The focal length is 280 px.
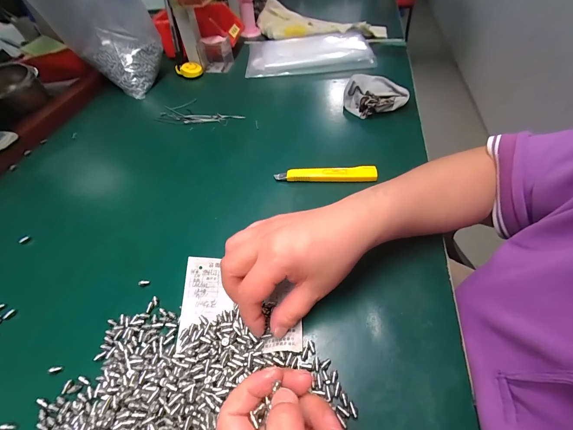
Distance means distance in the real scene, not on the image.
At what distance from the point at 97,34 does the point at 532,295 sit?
0.745 metres

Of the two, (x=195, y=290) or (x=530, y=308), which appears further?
(x=195, y=290)

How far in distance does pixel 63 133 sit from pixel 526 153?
0.670 meters

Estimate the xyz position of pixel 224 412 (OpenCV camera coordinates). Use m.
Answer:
(-0.038, 0.121, 0.169)

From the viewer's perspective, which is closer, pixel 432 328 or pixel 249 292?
pixel 249 292

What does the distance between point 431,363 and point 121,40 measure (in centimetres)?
71.2

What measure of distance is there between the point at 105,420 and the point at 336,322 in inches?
7.40

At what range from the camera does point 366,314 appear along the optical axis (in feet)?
0.815

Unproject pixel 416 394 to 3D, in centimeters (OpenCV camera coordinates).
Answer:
(9.7, 13.4, 20.7)

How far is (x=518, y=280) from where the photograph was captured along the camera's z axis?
21.9 cm

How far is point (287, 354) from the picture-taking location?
0.228m

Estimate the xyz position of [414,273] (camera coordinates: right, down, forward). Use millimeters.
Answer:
(126, 58, 272)

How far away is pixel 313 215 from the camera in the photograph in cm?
24.3

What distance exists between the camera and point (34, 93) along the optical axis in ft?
1.618

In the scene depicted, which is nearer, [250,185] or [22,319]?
[22,319]

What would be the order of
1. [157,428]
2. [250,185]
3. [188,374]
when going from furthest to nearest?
[250,185] → [188,374] → [157,428]

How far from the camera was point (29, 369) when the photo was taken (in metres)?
0.253

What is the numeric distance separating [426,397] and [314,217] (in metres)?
0.158

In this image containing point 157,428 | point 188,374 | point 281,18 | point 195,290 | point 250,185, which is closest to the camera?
point 157,428

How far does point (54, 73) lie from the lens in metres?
0.579

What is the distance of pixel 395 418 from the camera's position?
0.651 ft

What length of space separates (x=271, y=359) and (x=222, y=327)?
0.052 metres

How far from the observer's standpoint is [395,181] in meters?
0.277
